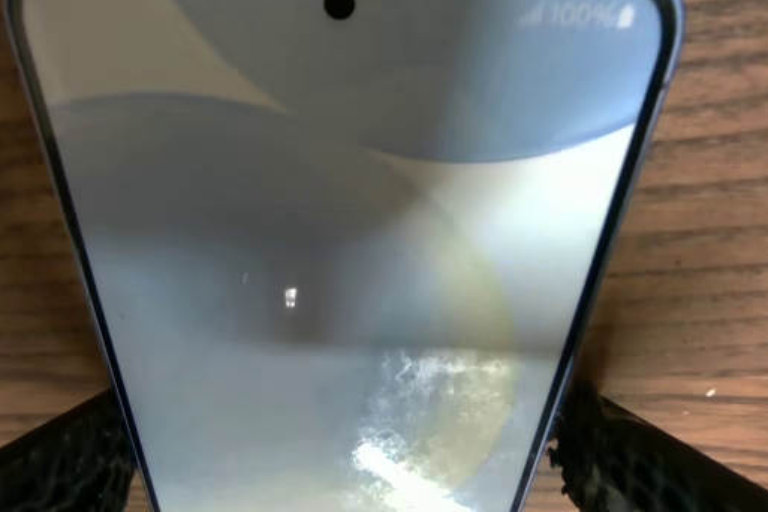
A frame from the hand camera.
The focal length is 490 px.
gripper translation to the phone at [346, 142]	left: 0.1 centimetres, up: 5.6 centimetres and back: 0.9 centimetres
